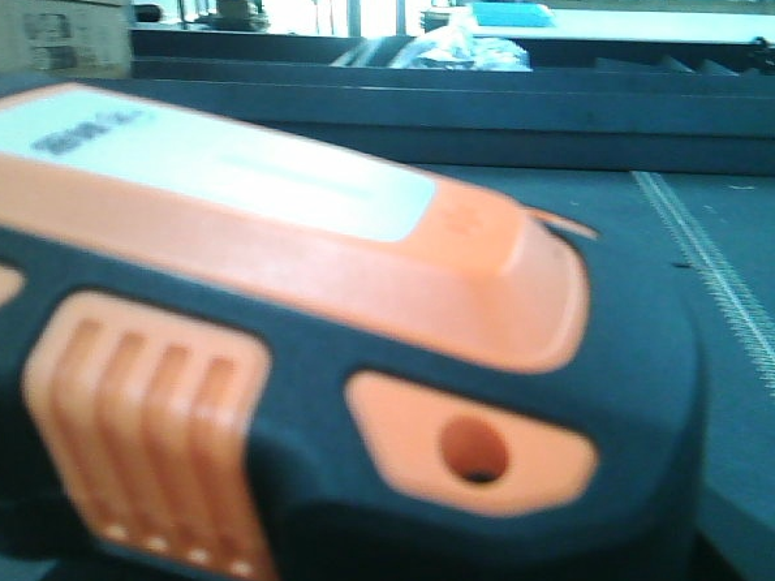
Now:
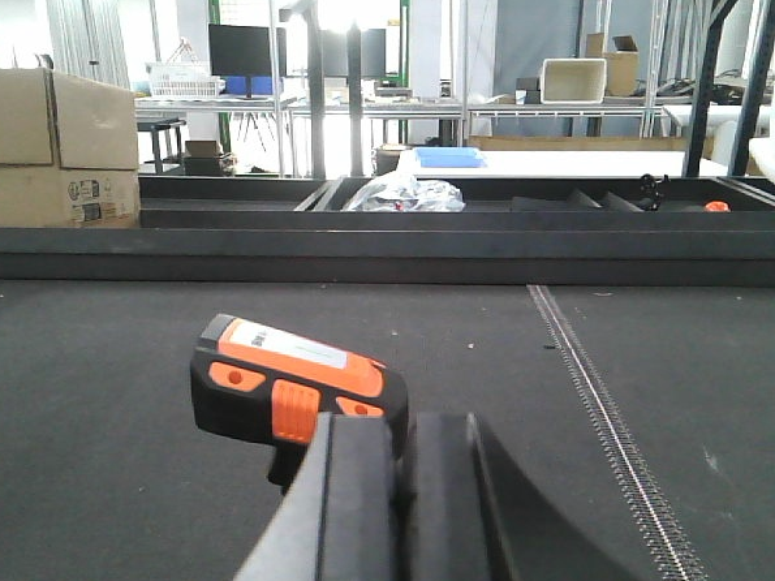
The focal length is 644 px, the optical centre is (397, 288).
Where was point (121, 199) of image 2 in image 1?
[104, 45]
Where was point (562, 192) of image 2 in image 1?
[648, 58]
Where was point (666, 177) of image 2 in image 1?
out of view
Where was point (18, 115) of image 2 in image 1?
out of view
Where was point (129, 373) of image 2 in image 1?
hidden
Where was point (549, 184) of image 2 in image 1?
[633, 48]
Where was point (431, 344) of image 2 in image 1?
hidden
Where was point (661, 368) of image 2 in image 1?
out of view
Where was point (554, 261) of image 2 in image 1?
[674, 138]
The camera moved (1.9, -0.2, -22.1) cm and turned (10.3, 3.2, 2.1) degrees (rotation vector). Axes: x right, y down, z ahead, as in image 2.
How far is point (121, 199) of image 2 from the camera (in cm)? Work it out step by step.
Match in image 1: (104, 45)
Lens distortion: small
Corrected for the turn = (104, 45) rotated by (-10.3, -3.2, -2.1) degrees = (68, 177)
Disparity in x = 68 - 121 = -53 px
Pixels from centre = 68 - 397 = -329 px
Depth = (focal length · move right - pixels from centre · move ahead) / disparity = (644 · 1.9 - (-329) · (-22.1)) / (-53) = (1223.6 - 7270.9) / (-53) = -6047.3 / (-53) = 114.1 cm
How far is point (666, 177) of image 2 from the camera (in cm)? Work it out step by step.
Match in image 1: out of view, so can't triangulate
Estimated depth ≈ 182.1 cm
